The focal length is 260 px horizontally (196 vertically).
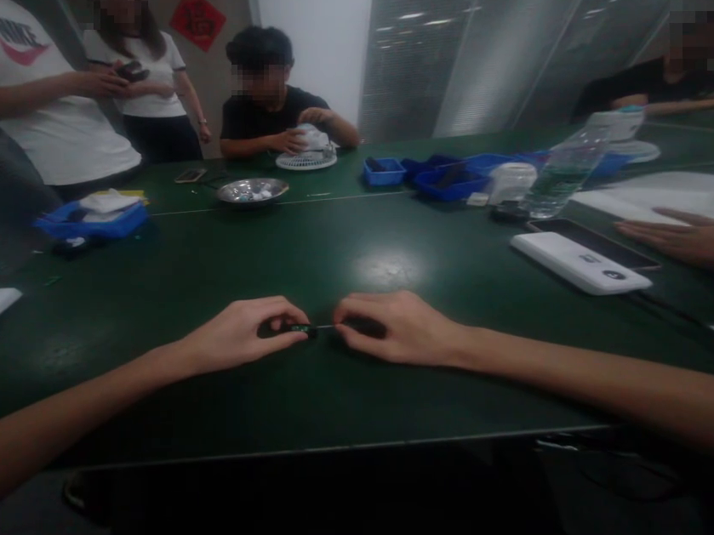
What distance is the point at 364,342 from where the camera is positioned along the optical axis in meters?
0.301

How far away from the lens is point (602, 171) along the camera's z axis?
2.693 feet

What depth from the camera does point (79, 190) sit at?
0.720 m

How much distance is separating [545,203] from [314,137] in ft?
2.180

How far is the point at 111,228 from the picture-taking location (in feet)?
1.575

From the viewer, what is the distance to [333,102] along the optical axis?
3.029 metres

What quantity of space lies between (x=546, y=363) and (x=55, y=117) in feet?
4.183

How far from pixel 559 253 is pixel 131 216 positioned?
0.841 m

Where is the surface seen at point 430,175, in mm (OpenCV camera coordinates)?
(180, -310, 706)

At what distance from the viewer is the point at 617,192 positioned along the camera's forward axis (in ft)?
2.480

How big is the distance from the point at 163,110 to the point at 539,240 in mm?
1913

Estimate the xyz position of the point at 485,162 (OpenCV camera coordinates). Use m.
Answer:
(0.346, -0.393, 0.810)

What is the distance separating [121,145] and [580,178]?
1.322 metres

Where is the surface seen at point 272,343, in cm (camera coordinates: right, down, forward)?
(-9.2, 11.0, 28.9)

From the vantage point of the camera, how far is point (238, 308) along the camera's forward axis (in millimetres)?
278

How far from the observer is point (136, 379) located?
0.216 metres

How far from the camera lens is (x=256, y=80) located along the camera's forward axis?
868mm

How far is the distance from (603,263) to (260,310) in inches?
19.04
